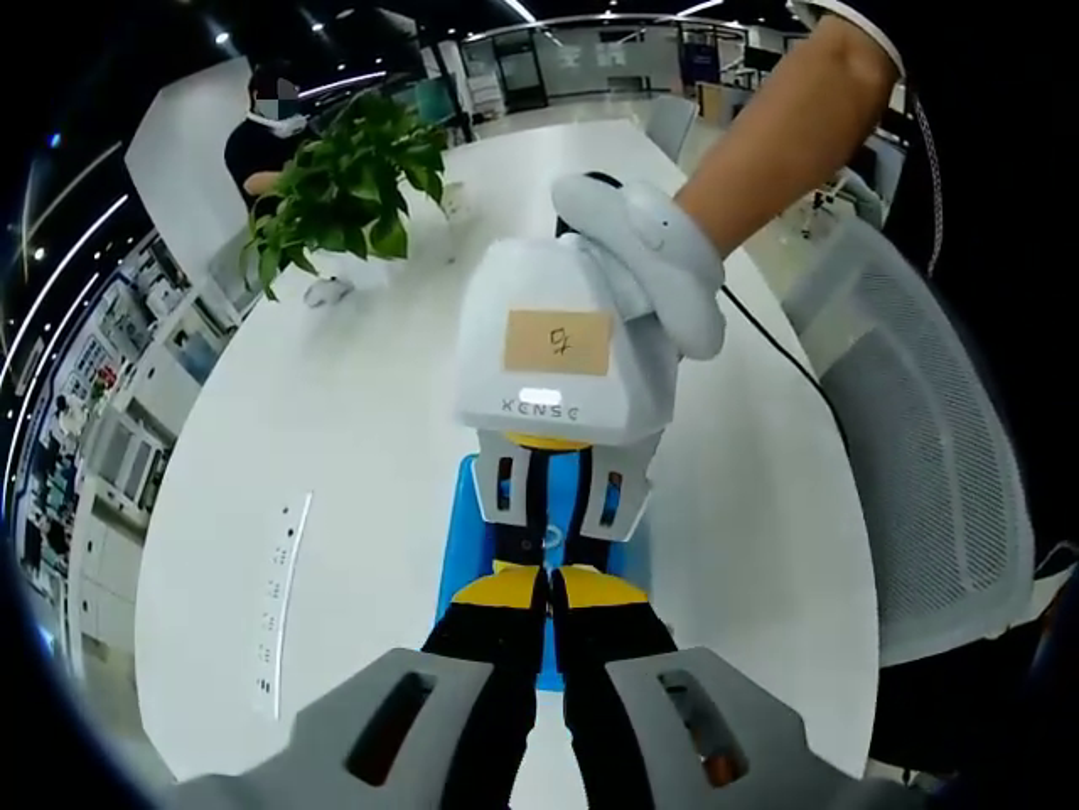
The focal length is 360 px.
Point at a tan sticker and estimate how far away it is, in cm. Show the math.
Pixel: (545, 341)
Edge pixels: (506, 341), (609, 344)
Apparent span = √((609 - 506)² + (344 - 341)²) = 103 px
Physical span ≈ 2.5 cm
Distance from the camera = focal length × physical span / apparent span = 360 × 2.5 / 103 = 8.7 cm
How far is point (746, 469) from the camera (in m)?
0.274
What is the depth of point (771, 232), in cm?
173.5
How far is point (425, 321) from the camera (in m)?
0.476
